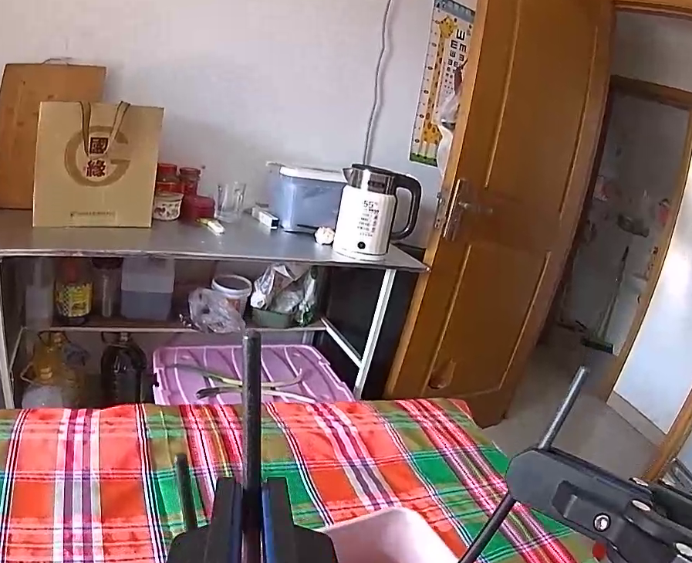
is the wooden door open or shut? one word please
open
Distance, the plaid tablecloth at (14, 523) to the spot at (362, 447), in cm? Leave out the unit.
38.1
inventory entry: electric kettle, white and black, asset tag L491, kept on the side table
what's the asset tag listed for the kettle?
L491
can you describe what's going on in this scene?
it's a room with a bright plaid cloth in front and a metal-topped table against the wall behind it, holding a paper bag, jars, a plastic box and a kettle. more containers and bottles are stored underneath, and there's a wooden door on the right. parts of a dark gripper show at the bottom of the view.
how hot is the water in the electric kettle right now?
can't tell from a photo
